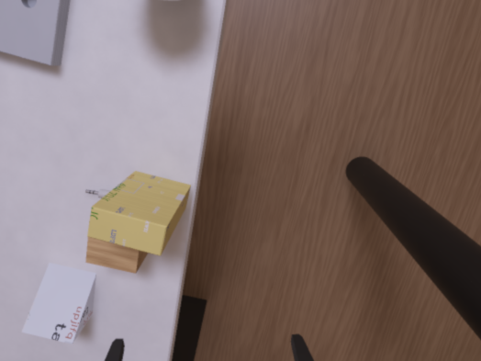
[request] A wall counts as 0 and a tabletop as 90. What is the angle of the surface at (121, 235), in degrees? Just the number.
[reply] 90
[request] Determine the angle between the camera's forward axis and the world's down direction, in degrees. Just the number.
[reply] 16
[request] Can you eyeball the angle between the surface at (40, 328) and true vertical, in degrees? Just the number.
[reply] 47
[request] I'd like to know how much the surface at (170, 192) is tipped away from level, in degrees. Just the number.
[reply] 90
